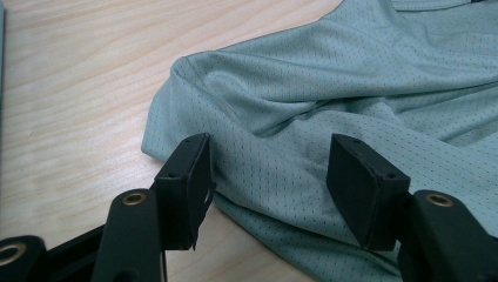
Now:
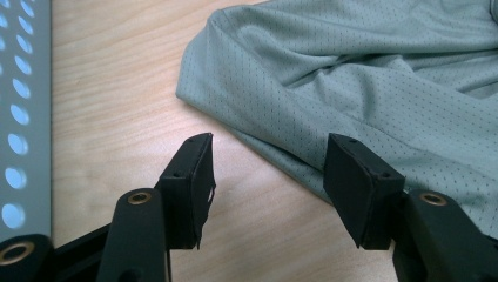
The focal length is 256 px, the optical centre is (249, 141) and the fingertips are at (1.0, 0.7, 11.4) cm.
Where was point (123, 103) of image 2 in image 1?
[82, 158]
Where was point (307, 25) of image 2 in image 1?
[279, 70]
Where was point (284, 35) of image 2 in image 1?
[256, 81]
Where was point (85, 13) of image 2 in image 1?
[43, 49]
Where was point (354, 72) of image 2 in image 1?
[333, 120]
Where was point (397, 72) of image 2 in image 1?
[380, 121]
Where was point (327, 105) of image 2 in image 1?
[304, 156]
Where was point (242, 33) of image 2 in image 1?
[209, 80]
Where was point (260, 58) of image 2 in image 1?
[229, 106]
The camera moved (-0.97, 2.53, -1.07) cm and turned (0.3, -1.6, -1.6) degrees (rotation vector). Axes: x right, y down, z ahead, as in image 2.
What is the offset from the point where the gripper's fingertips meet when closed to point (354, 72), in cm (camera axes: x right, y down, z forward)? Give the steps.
In image 1: (333, 120)
Lens distortion: small
Without the rotation = (333, 120) rotated by (-0.3, 1.6, 1.6) degrees = (342, 124)
Disparity in y = 124 − 72 = 52 px
Pixels from centre = 124 − 141 = -17 px
Depth = (focal length × move down − pixels from centre × move ahead) ÷ disparity = (256 × 2.53 − (-17) × (-1.07)) ÷ 52 = (647.68 − 18.19) ÷ 52 = 629.49 ÷ 52 = 12.1 cm
Right of the camera = (x − centre x) × depth ÷ focal length = (354 − 249) × 12.1 ÷ 256 = 5.0 cm
Down from the camera = (y − centre y) × depth ÷ focal length = (72 − 141) × 12.1 ÷ 256 = -3.3 cm
Offset = (right, down, depth) − fingertips = (5.0, -3.3, 12.1) − (1.0, 0.7, 11.4) = (4.0, -4.0, 0.7) cm
Between the fingers? no
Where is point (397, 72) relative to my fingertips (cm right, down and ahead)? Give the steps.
In image 1: (380, 121)
Lens distortion: small
Without the rotation = (380, 121) rotated by (-0.3, 1.6, 1.6) degrees = (390, 126)
Disparity in y = 126 − 72 = 54 px
Pixels from centre = 126 − 141 = -15 px
Depth = (focal length × move down − pixels from centre × move ahead) ÷ disparity = (256 × 2.53 − (-15) × (-1.07)) ÷ 54 = (647.68 − 16.05) ÷ 54 = 631.63 ÷ 54 = 11.7 cm
Right of the camera = (x − centre x) × depth ÷ focal length = (397 − 249) × 11.7 ÷ 256 = 6.8 cm
Down from the camera = (y − centre y) × depth ÷ focal length = (72 − 141) × 11.7 ÷ 256 = -3.2 cm
Offset = (right, down, depth) − fingertips = (6.8, -3.2, 11.7) − (1.0, 0.7, 11.4) = (5.8, -3.9, 0.3) cm
Between the fingers? no
